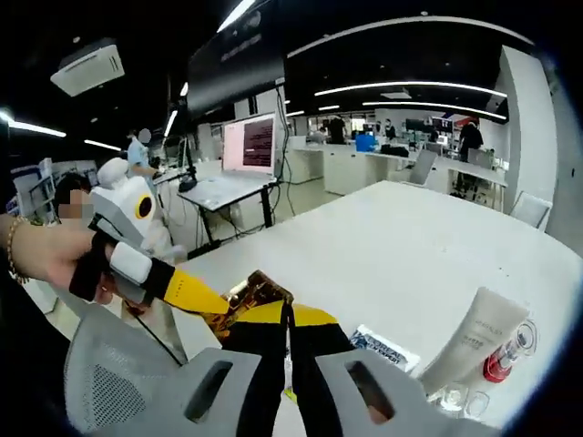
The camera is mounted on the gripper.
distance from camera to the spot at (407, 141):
418.9 cm
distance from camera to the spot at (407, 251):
42.3 cm
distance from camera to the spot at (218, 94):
57.1 cm
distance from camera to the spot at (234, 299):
13.1 cm
